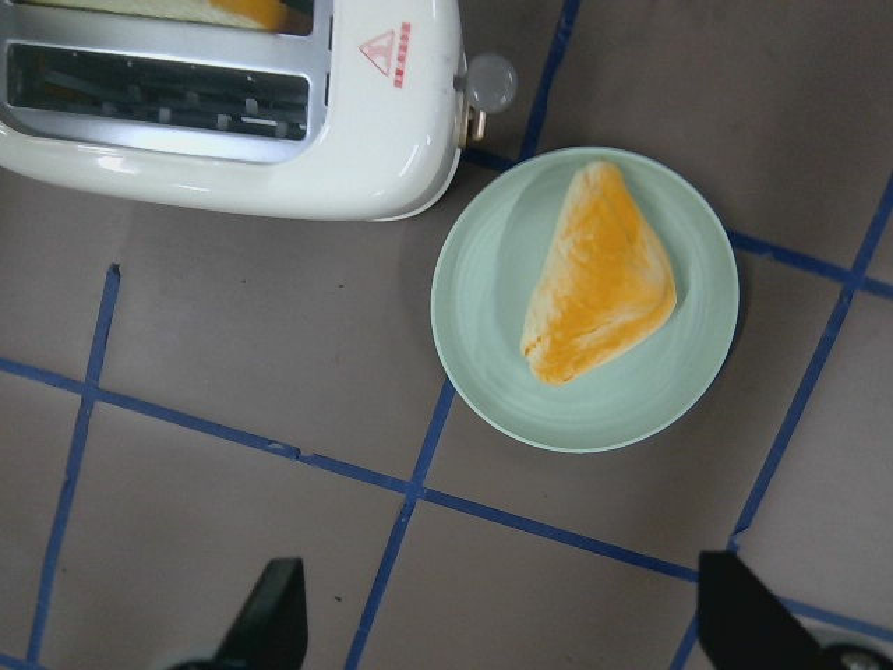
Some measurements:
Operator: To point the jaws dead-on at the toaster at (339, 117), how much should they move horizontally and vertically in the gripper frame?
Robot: Left 5.9 centimetres, then up 13.9 centimetres
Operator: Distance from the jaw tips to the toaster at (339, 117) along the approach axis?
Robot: 12.5 centimetres
